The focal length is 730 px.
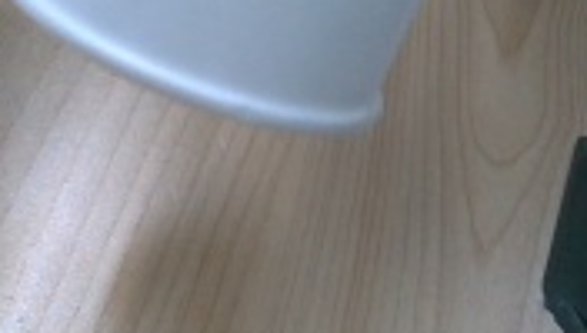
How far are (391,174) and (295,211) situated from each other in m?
0.030

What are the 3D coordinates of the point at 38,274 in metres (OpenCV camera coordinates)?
(-0.064, 0.027, 0.174)

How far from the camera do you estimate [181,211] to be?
0.191 metres

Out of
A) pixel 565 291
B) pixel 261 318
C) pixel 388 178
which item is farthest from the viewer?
pixel 388 178

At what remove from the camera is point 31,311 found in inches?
6.66

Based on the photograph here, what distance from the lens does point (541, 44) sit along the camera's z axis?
9.65 inches

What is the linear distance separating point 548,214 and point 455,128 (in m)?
0.034

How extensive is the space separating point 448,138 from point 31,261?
122 mm

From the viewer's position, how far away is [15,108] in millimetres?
199

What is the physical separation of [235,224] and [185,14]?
9.4 cm

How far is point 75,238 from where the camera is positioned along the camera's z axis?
181 millimetres

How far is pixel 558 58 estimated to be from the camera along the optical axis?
0.243m

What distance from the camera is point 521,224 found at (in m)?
0.208

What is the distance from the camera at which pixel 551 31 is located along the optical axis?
0.249 meters

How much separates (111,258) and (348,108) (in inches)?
3.43

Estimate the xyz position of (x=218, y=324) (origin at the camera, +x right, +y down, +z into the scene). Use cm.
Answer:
(-1.9, 3.9, 17.7)

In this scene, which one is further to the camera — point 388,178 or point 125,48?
point 388,178

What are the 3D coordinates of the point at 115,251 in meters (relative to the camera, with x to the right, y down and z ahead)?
(-0.046, 0.022, 0.182)

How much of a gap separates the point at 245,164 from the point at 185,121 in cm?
2.2

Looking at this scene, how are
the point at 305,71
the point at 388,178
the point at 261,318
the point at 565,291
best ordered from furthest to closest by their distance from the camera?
1. the point at 388,178
2. the point at 261,318
3. the point at 305,71
4. the point at 565,291

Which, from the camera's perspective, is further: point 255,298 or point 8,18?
point 8,18

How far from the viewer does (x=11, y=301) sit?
0.169 meters

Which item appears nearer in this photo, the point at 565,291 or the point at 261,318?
the point at 565,291
